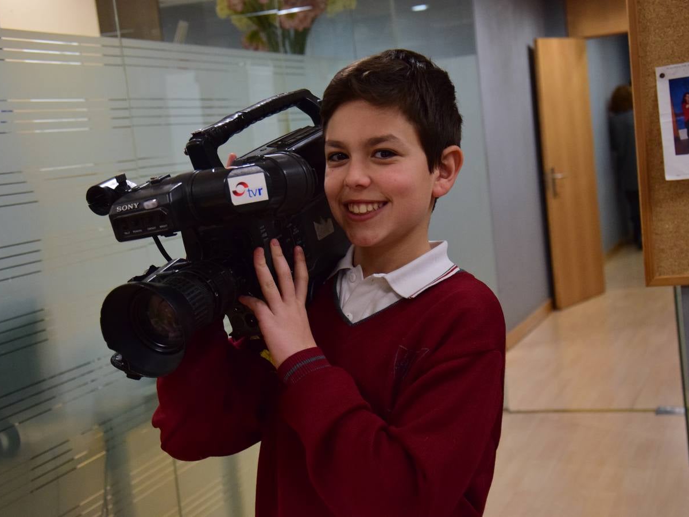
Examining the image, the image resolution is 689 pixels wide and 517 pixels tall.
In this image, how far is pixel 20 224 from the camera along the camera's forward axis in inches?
58.7

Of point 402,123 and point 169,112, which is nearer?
point 402,123

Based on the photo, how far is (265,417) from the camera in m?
1.05

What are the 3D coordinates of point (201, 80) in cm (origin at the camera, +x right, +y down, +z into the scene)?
(-37, -46, 203)

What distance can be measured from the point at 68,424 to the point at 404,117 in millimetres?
1060

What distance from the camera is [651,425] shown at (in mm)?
3052

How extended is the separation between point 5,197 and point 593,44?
6006mm

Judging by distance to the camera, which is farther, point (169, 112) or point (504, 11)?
point (504, 11)

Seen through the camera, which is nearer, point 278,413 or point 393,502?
point 393,502

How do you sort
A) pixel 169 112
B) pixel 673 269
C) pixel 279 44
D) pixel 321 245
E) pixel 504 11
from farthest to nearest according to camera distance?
1. pixel 504 11
2. pixel 279 44
3. pixel 169 112
4. pixel 673 269
5. pixel 321 245

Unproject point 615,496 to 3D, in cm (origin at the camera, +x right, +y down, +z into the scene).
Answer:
(87, 76, 248)

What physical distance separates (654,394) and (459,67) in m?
1.64

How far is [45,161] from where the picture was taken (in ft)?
5.13

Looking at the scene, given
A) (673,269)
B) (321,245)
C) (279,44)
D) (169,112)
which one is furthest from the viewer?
(279,44)

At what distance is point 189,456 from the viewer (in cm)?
103

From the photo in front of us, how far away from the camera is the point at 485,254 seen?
11.3ft

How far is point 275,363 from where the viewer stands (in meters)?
0.87

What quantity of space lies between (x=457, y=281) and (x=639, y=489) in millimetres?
1918

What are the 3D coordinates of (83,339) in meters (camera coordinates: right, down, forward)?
(-0.55, 0.17, 1.65)

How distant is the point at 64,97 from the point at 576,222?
4.20m

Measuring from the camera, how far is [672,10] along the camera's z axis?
4.93 ft

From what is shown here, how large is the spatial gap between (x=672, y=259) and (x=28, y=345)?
1300mm

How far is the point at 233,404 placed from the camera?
3.31ft
